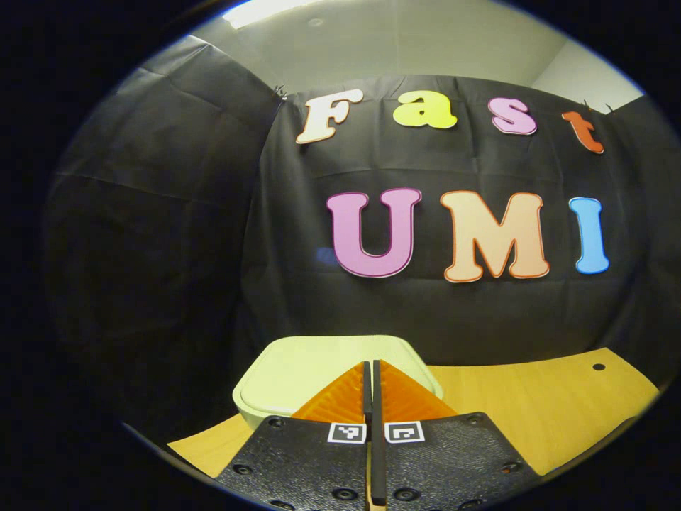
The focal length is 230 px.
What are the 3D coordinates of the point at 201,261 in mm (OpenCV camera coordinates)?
(-430, 18, 601)

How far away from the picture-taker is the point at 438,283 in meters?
0.613

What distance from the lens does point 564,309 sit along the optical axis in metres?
0.427

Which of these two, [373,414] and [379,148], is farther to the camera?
[379,148]

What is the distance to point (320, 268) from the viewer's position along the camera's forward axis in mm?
776

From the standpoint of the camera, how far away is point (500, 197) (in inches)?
20.70

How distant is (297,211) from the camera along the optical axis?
0.804 metres

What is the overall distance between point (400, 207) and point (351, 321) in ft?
1.482

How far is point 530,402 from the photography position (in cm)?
28.4

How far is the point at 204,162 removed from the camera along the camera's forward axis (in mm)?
552

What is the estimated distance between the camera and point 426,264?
2.048ft

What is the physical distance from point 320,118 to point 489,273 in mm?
886

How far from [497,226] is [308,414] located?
2.192 feet

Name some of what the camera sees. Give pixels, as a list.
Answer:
- garbage bin lid (317, 365)

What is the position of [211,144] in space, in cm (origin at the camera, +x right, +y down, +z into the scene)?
(-42.7, -39.4, 55.5)

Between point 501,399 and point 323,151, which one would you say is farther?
point 323,151

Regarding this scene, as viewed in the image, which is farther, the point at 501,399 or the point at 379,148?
the point at 379,148

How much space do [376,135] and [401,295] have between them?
612mm
